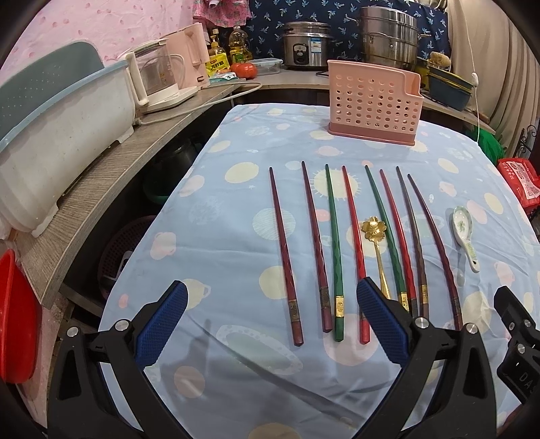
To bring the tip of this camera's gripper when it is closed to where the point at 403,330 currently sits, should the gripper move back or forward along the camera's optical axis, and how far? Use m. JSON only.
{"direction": "back", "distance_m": 0.070}

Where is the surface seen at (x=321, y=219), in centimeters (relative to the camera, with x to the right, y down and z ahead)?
(5.8, 0.0, 22.9)

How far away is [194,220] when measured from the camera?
0.251m

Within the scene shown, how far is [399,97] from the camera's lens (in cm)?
26.6

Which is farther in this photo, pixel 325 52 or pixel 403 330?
pixel 325 52

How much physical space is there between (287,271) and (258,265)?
0.096 ft

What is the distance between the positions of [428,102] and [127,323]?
87.9 cm

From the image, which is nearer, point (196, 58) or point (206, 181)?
point (206, 181)

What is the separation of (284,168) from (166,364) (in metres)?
0.289

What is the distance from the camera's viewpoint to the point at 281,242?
21.2 centimetres

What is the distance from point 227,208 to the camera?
0.257 m

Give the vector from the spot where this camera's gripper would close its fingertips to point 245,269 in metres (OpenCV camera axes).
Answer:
(-0.023, 0.014, 0.067)

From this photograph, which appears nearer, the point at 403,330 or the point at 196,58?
the point at 403,330

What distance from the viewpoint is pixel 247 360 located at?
0.138m

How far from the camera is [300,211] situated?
24.0 cm

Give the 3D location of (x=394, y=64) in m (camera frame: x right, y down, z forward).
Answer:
(0.510, -0.639, 0.559)

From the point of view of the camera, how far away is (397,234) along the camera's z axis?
0.201m

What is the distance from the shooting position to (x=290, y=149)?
0.338 meters

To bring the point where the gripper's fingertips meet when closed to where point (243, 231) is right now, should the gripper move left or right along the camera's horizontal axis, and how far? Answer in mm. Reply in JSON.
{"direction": "left", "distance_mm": 30}

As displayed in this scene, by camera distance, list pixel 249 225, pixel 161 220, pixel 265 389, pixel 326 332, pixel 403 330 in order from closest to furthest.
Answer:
pixel 403 330 < pixel 265 389 < pixel 326 332 < pixel 249 225 < pixel 161 220

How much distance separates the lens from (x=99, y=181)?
0.820ft

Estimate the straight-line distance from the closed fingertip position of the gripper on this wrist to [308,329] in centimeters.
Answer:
6.7

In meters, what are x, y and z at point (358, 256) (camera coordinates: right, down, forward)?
(0.086, 0.037, 0.188)

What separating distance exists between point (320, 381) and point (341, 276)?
0.095 metres

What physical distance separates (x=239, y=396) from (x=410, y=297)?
0.170 m

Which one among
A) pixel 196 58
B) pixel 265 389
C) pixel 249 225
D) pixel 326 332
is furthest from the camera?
pixel 196 58

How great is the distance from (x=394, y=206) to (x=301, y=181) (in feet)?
0.419
